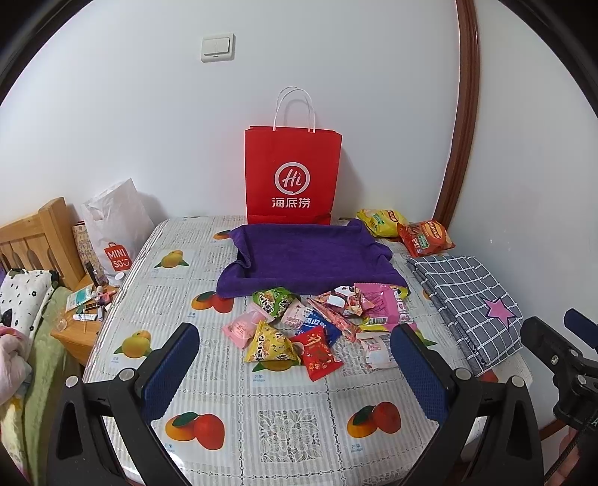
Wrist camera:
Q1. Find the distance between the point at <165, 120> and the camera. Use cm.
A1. About 48.3 centimetres.

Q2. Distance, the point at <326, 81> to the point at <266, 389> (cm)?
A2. About 70.1 centimetres.

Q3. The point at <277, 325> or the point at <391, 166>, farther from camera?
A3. The point at <391, 166>.

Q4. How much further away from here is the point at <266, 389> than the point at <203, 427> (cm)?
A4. About 6.0 centimetres.

